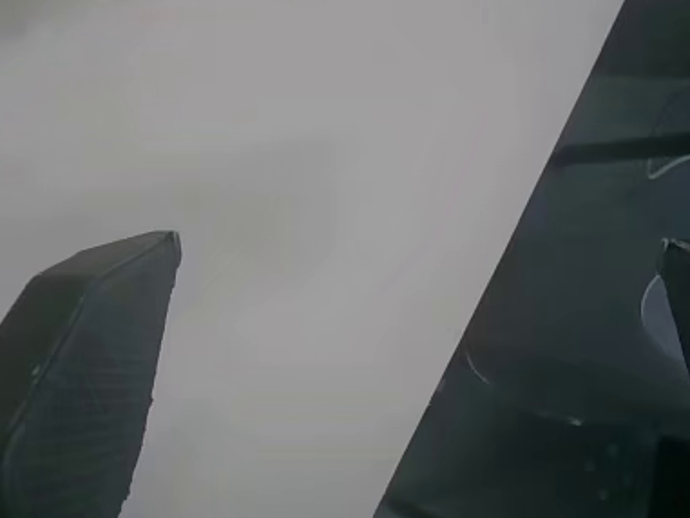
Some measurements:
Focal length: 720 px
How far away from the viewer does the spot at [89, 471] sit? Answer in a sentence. Relative to the camera, the spot at [89, 471] sits at a depth of 2.9 inches.
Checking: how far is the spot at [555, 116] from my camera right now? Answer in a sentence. The picture puts the spot at [555, 116] at a depth of 9.6 inches.
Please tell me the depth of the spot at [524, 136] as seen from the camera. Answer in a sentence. The distance from the camera to the spot at [524, 136] is 9.4 inches.
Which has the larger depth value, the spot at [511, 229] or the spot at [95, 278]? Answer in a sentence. When the spot at [511, 229] and the spot at [95, 278] are compared by camera distance, the farther is the spot at [511, 229].
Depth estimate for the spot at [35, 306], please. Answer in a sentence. Looking through the camera, the spot at [35, 306] is about 2.9 inches away.
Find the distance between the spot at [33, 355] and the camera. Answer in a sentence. From the lens, the spot at [33, 355] is about 2.6 inches away.
